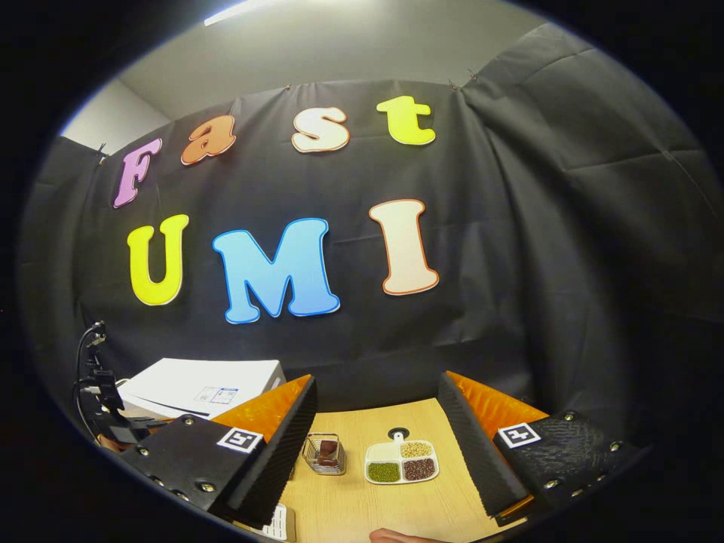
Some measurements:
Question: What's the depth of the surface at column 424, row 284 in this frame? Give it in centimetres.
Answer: about 69.9 cm

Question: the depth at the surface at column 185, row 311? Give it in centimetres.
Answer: about 60.3 cm

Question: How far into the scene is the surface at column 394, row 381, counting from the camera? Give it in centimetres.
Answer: about 66.6 cm

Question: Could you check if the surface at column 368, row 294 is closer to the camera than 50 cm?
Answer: no

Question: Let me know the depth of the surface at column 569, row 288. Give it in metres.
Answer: about 0.474 m

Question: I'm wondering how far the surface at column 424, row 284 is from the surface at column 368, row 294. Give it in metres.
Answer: about 0.172 m

